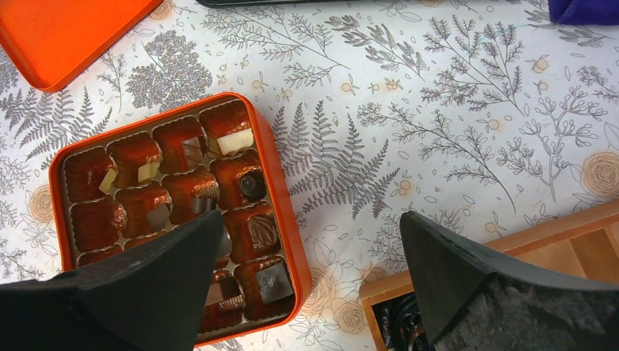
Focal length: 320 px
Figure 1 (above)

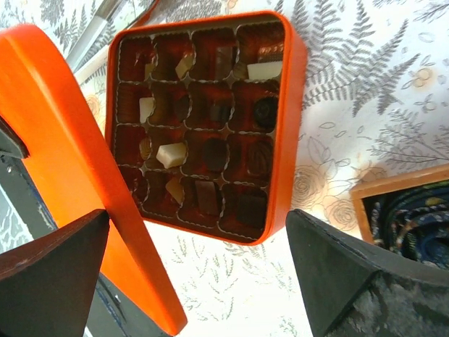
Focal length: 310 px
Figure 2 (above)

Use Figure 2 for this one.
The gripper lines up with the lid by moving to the left.
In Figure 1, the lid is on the left.
